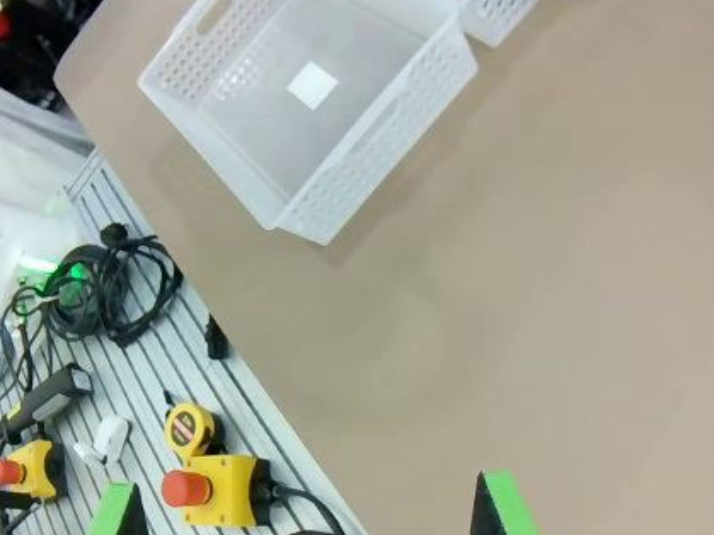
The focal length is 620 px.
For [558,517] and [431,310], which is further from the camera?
[431,310]

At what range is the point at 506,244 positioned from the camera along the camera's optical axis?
1.399 feet

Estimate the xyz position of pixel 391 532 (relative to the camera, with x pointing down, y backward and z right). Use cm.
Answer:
(18.2, -40.1, 2.6)

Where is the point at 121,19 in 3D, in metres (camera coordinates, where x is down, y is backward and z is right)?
(-0.376, -0.830, -0.341)

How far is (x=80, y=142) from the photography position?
6.957 feet

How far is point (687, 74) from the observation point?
390mm

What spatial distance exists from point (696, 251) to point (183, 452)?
0.538 meters

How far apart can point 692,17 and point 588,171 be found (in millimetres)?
156

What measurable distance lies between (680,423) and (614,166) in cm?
17.6

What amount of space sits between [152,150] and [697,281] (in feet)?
1.870

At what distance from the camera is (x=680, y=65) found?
15.53 inches

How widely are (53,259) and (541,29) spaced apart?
77.1 cm

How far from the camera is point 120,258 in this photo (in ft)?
2.766

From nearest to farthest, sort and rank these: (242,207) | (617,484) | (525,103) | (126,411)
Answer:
(617,484) → (525,103) → (242,207) → (126,411)

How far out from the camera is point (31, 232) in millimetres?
865

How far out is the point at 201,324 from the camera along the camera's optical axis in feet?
2.420

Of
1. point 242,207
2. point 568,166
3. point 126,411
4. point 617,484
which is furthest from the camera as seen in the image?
point 126,411

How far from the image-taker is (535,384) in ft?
1.264

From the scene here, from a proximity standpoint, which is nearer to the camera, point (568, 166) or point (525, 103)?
point (568, 166)

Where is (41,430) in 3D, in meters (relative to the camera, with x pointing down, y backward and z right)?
(0.236, -0.808, -0.462)

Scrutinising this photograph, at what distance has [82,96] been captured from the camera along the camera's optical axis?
2.665 feet

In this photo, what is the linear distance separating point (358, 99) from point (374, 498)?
33.1 cm
